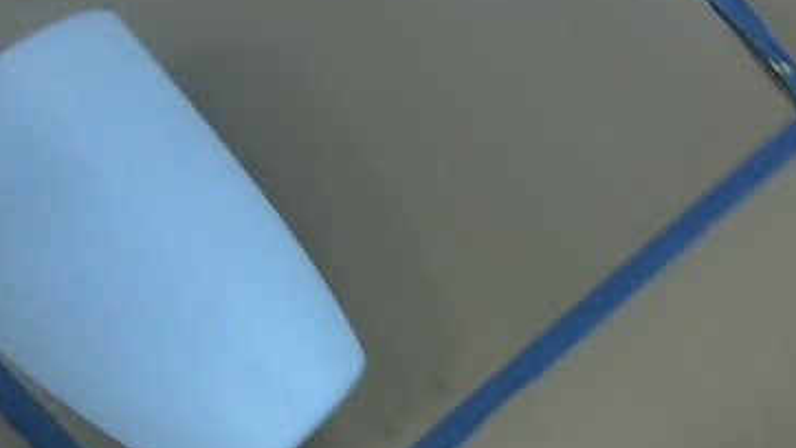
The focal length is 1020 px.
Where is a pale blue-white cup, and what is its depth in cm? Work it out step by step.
Location: (67, 205)
Opposite edges: (21, 368), (232, 157)
Size in pixels = sqrt((232 - 21)^2 + (368 - 157)^2) = 298 px
Real size ≈ 7.1 cm
Distance = focal length * real size / size in pixels = 1020 * 7.1 / 298 = 24.3 cm
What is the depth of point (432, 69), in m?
0.306
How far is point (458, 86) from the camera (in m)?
0.307
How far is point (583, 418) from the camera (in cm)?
31.5
